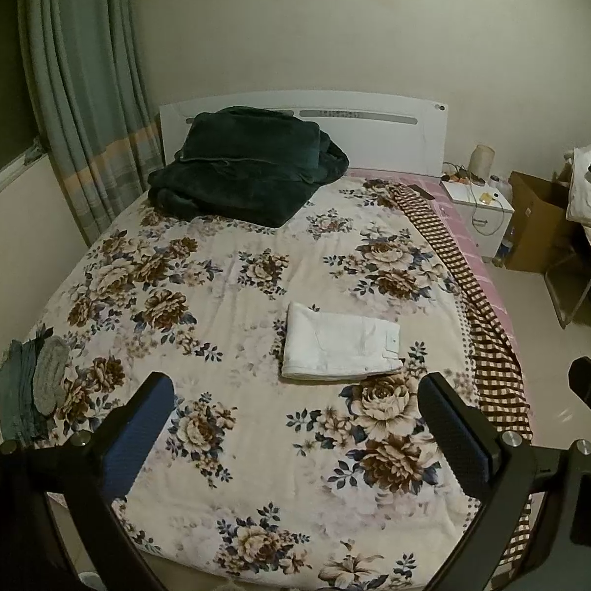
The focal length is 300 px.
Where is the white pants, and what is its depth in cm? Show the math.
Position in the image: (341, 348)
Opposite edges: (285, 340), (398, 352)
Apparent span = √((398 - 285)² + (352 - 340)²) = 114 px
Physical span ≈ 30.6 cm
Depth = focal length · physical span / apparent span = 300 · 30.6 / 114 = 80.5 cm
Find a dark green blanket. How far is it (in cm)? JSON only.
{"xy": [242, 170], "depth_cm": 126.6}
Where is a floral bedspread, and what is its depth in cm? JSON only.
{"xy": [213, 297], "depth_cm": 94.9}
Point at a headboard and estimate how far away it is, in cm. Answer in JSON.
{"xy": [370, 121], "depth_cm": 149.7}
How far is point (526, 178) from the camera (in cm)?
156.8
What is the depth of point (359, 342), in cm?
78.1
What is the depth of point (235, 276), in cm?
101.7
